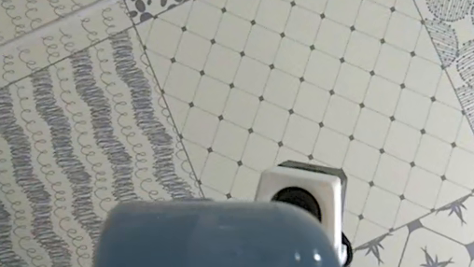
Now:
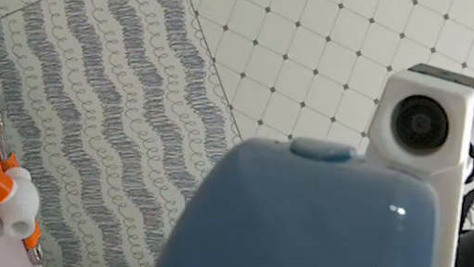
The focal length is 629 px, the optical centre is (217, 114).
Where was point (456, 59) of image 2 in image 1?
[415, 126]
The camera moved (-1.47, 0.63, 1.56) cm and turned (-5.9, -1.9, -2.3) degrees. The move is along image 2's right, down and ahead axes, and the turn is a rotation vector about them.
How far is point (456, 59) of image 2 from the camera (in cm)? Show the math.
Same point in image 1: (415, 126)
Lens distortion: small
With the camera's turn undone = (415, 126) rotated by (5.9, 1.9, 2.3) degrees = (439, 69)
Disparity in x = 439 - 456 = -17 px
Pixels from centre = 439 - 217 = 222 px
Depth = (focal length × move right - pixels from centre × move ahead) / disparity = (629 × (-1.47) - 222 × 1.56) / (-17) = (-924.63 - 346.32) / (-17) = -1270.95 / (-17) = 74.8 cm
